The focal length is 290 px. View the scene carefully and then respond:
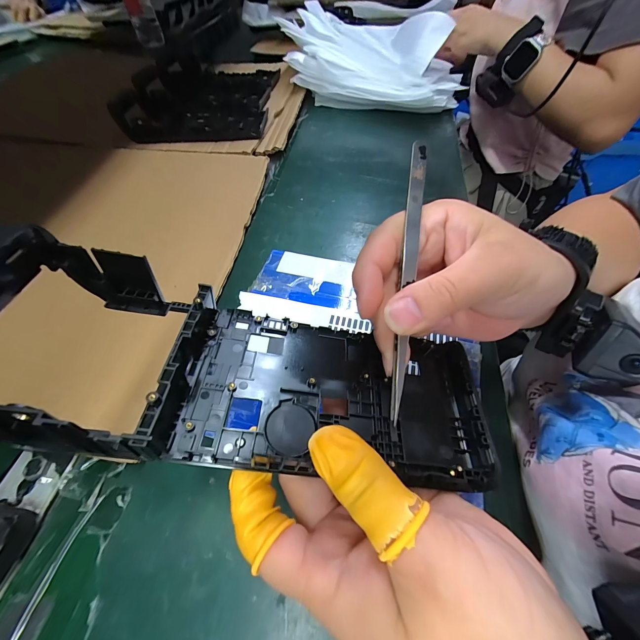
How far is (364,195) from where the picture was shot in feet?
1.22

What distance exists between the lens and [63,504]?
0.18 m

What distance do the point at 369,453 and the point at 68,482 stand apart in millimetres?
216

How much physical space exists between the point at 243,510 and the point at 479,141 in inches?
29.92

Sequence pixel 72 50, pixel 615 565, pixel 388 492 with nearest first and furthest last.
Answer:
pixel 388 492, pixel 615 565, pixel 72 50

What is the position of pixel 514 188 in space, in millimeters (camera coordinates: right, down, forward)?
(416, -282, 610)

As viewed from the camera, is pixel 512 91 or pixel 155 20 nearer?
pixel 512 91

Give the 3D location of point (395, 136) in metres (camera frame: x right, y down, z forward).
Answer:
(0.128, -0.311, 0.482)

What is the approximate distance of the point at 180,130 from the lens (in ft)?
1.45

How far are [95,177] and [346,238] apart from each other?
0.43 m

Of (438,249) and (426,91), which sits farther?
(426,91)

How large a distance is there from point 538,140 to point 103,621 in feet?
2.72

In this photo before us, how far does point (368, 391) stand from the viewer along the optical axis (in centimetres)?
14.0

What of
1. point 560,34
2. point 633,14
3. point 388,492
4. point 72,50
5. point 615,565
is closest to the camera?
point 388,492

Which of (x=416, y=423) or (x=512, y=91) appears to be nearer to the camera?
(x=416, y=423)

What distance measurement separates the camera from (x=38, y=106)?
990mm

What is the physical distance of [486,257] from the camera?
12.0cm

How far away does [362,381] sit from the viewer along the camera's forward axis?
143 mm

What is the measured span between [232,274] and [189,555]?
22.3 cm

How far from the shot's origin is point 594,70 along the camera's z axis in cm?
38.2

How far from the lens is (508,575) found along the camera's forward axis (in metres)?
0.08

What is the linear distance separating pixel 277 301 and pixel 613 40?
55.1cm

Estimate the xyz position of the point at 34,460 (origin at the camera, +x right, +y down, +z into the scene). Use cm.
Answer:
(-19.5, 9.6, 19.5)
